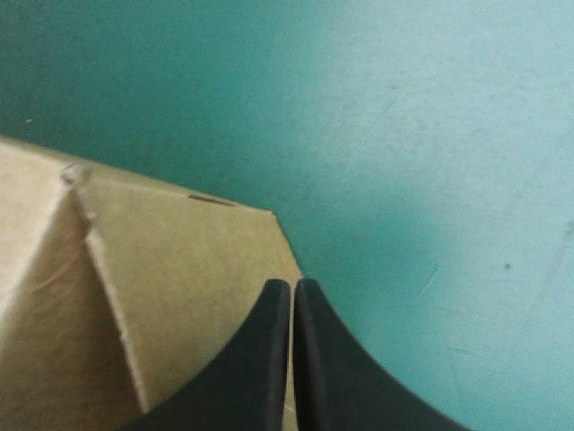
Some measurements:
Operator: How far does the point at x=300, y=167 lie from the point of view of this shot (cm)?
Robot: 27.0 centimeters.
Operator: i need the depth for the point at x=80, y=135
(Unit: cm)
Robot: 30.4 centimeters.
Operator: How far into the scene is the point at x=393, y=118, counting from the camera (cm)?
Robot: 25.6 centimeters.
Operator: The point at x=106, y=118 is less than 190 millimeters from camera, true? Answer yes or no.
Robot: No.
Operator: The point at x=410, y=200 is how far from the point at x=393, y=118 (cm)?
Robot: 4.8 centimeters.
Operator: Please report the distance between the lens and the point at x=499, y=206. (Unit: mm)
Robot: 244 millimeters.
